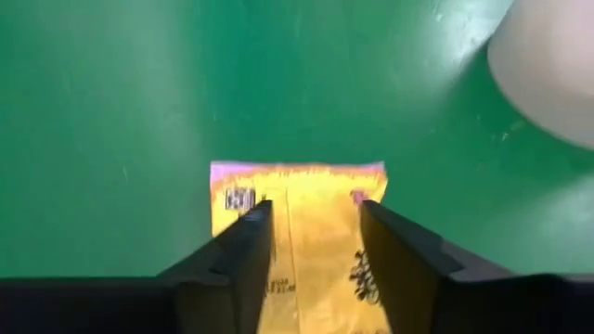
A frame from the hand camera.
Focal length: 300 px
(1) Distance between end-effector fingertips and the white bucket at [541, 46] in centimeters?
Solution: 14.5 centimetres away.
